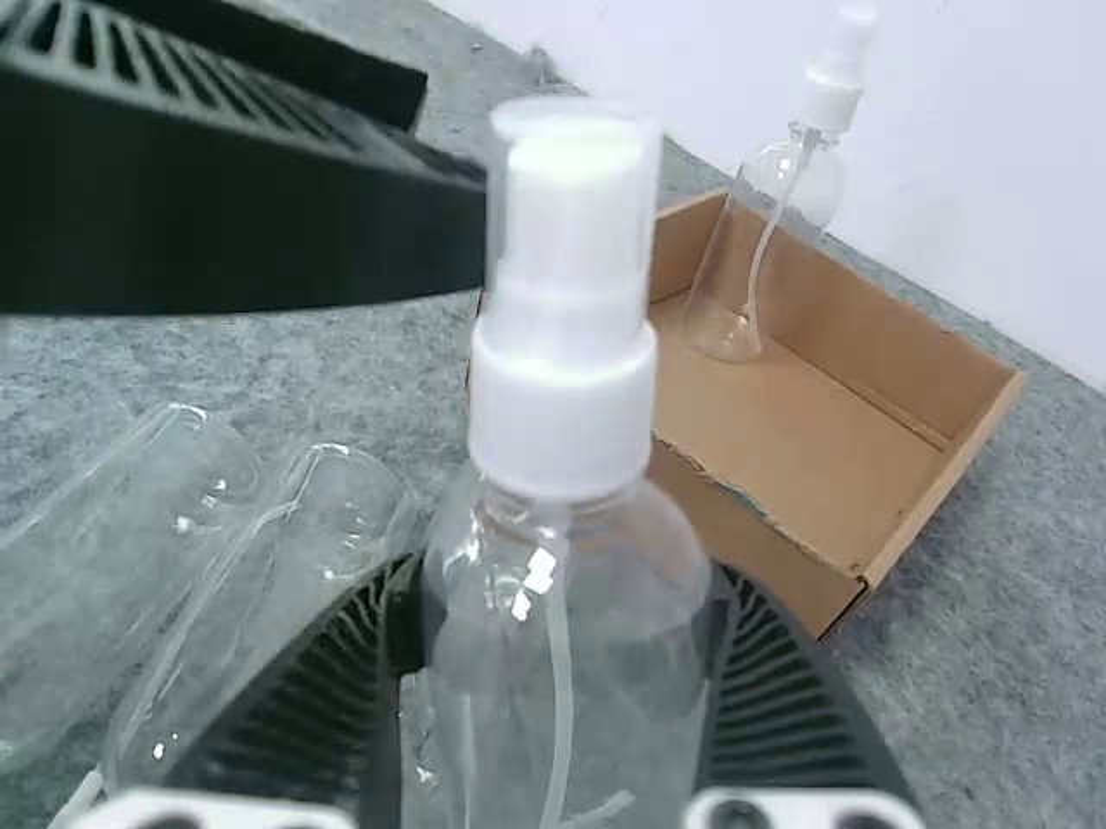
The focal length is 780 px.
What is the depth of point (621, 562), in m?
0.10
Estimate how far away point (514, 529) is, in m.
0.10
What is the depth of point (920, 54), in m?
0.41
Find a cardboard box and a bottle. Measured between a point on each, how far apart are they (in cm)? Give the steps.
Cardboard box: at (807, 458), depth ~ 32.2 cm
Bottle: at (792, 180), depth ~ 30.3 cm
Difference across the image ~ 10.9 cm
Depth difference = 32.2 - 30.3 = 1.9 cm
Straight-line distance = sqrt(difference across the image**2 + depth difference**2) = sqrt(10.9**2 + 1.9**2) = 11.1 cm
